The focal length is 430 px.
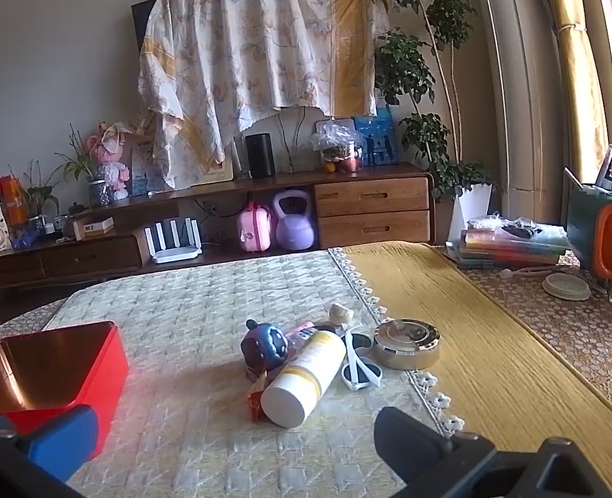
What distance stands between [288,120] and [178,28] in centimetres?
72.1

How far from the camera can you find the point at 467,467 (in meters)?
0.07

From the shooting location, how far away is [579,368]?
39.5 centimetres

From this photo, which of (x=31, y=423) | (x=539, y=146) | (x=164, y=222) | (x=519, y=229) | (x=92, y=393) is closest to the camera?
(x=31, y=423)

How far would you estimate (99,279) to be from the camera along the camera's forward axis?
78.01 inches

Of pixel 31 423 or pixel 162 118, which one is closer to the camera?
pixel 31 423

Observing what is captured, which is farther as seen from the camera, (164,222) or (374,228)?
(164,222)

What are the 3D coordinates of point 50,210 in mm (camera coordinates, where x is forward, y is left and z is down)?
(2167, 1458, -268)

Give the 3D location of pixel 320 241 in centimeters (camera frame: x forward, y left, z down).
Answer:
(189.6, -6.4, -3.5)

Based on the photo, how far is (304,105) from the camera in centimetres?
187.3

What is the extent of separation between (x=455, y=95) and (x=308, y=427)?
1.85 metres

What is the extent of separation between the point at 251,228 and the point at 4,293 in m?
1.62

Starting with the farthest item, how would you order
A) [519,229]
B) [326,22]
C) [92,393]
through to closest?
[326,22], [519,229], [92,393]

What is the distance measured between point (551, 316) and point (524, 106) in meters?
1.48

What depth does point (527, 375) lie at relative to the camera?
39.7 cm

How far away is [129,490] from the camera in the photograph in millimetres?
286

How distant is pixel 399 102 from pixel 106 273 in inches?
65.01

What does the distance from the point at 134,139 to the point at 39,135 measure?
623 millimetres

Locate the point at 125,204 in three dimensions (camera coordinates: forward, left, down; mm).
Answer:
(1930, 854, -232)

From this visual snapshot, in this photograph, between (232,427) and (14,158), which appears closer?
(232,427)

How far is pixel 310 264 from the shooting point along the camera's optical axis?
0.78 meters

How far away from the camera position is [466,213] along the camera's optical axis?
1.84 meters

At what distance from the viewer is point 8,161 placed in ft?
6.86
